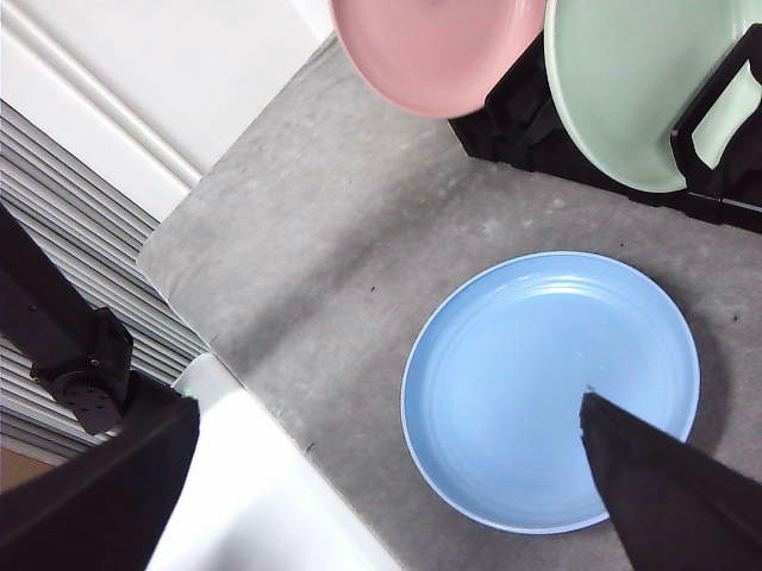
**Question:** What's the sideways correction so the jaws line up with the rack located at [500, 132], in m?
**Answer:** Estimate: 0.101 m right.

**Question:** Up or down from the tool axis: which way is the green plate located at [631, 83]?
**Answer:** It's up in the gripper's frame.

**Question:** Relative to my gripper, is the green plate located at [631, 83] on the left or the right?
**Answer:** Easy: right.

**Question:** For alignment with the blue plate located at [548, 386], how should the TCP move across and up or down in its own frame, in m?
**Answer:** The gripper should go 0.108 m right and 0.128 m down.

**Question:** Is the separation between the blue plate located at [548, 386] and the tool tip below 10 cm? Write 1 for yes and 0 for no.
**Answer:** 0

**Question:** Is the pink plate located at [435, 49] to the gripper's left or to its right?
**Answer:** From what I can see, right.

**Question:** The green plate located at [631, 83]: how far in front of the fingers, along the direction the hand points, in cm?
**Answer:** 29.0 cm or so.

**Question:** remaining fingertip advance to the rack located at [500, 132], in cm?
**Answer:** Close to 40.7 cm.

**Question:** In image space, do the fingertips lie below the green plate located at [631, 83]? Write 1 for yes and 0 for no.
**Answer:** 1.

